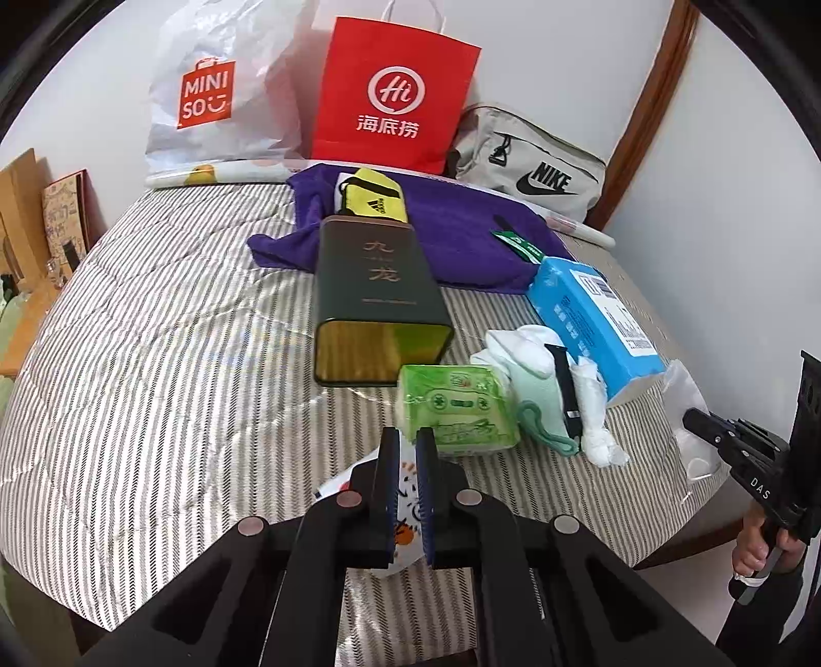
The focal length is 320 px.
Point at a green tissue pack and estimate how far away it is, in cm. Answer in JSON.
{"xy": [463, 401], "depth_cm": 18.9}
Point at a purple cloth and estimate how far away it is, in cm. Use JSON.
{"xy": [454, 218], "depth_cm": 41.1}
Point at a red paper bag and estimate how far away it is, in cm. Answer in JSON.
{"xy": [394, 84], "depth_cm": 34.3}
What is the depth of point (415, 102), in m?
0.372
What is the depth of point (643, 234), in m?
0.578
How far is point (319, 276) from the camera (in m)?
0.184
